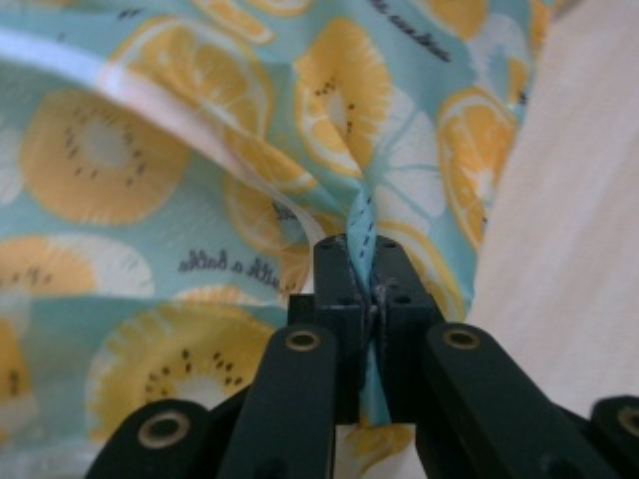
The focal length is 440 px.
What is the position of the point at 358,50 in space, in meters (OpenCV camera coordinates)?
(0.014, -0.066, 0.152)

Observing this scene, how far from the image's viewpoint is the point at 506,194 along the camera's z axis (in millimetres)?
140

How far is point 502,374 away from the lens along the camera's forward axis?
61 mm

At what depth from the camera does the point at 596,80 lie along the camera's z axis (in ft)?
0.574

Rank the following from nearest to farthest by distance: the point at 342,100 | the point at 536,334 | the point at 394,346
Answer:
the point at 394,346
the point at 536,334
the point at 342,100

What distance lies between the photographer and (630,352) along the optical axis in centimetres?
12.6

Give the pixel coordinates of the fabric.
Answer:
[96,150]

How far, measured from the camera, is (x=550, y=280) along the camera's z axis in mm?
133

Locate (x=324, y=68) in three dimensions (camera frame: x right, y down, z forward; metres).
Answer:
(0.002, -0.059, 0.151)

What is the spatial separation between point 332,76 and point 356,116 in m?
0.022

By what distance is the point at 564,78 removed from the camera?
173mm

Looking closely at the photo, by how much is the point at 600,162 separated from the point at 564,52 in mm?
56

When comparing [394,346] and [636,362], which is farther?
[636,362]

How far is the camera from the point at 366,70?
0.483 feet

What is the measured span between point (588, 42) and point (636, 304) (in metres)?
0.118

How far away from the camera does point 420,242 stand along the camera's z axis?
0.376ft

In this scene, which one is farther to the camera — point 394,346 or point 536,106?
point 536,106

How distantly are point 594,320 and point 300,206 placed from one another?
94 mm
